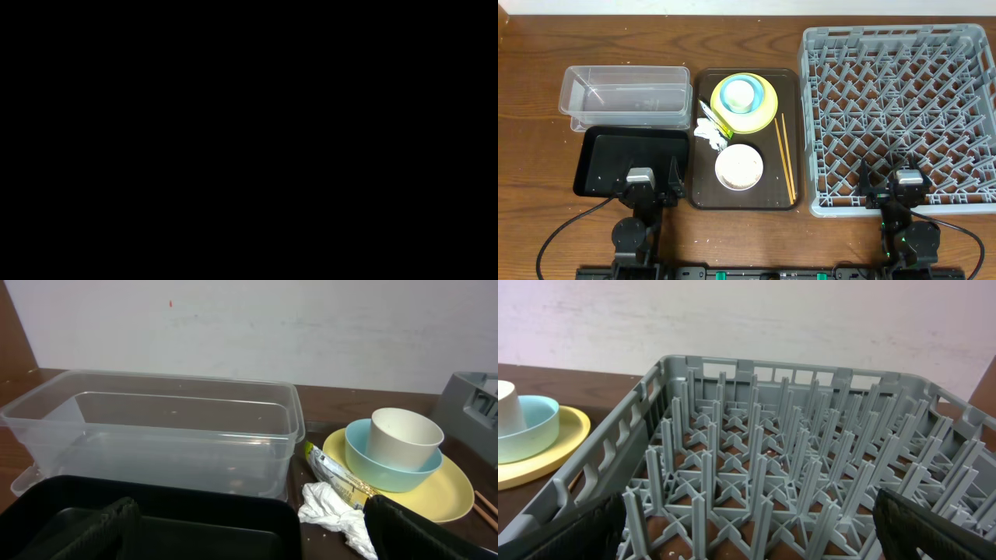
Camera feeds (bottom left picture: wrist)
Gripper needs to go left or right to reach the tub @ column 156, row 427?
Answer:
left
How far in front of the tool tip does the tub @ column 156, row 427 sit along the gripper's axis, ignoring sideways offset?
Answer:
about 14.5 cm
